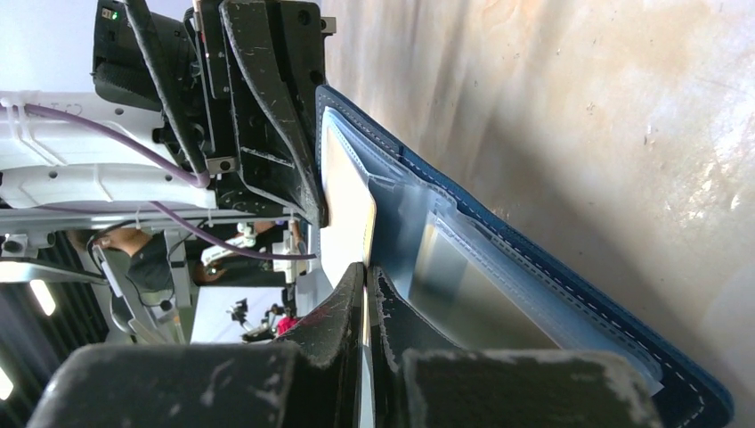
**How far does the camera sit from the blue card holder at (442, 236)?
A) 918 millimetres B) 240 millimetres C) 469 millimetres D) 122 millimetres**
D

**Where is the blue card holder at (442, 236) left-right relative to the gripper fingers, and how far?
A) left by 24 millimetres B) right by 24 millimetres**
B

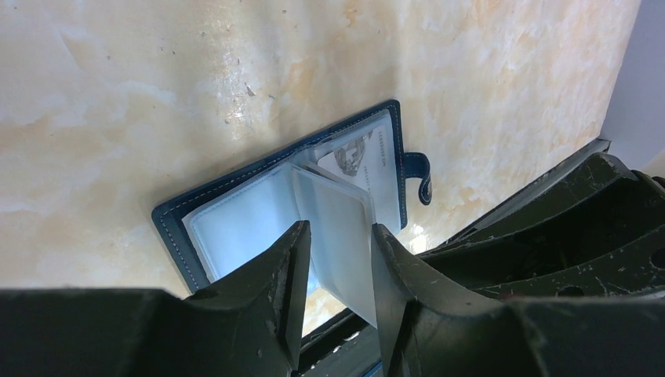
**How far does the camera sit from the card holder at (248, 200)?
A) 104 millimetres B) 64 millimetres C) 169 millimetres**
C

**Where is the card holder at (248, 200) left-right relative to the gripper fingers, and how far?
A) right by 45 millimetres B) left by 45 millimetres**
B

